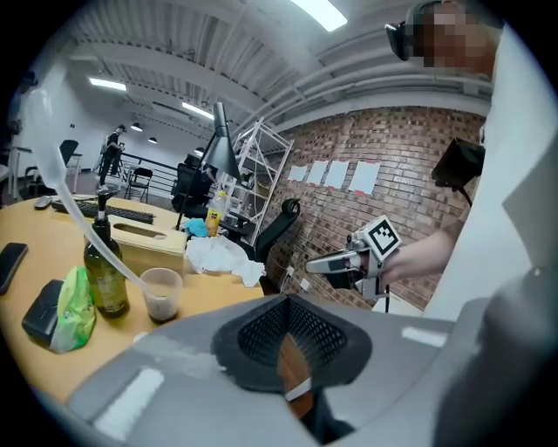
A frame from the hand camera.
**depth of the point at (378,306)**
45.8 centimetres

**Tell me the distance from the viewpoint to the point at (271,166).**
227.7 centimetres

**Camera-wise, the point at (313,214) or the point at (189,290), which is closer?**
The point at (189,290)

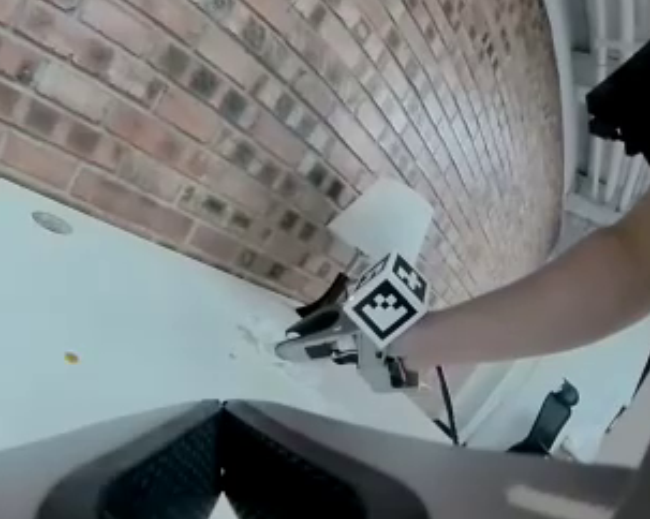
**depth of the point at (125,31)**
34.3 centimetres

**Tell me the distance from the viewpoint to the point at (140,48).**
36.9 centimetres

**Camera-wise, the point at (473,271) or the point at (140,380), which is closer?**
The point at (140,380)

